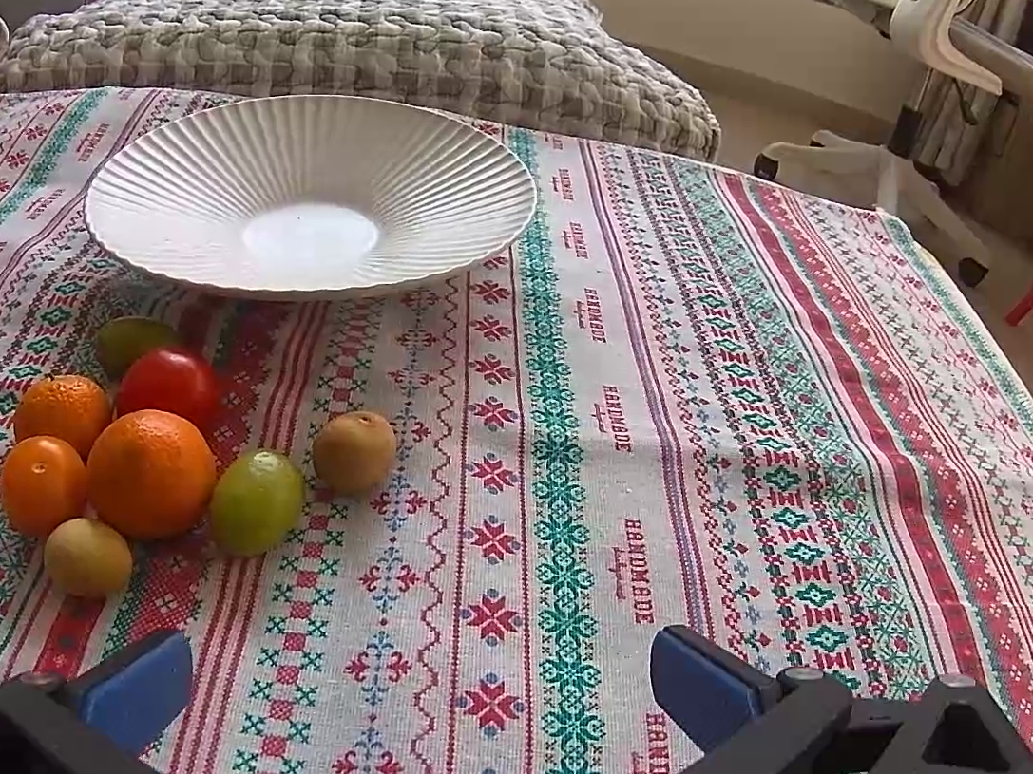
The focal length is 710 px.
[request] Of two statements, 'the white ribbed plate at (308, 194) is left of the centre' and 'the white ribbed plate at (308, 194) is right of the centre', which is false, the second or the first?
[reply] the second
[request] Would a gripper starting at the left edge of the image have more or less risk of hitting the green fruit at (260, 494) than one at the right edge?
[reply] more
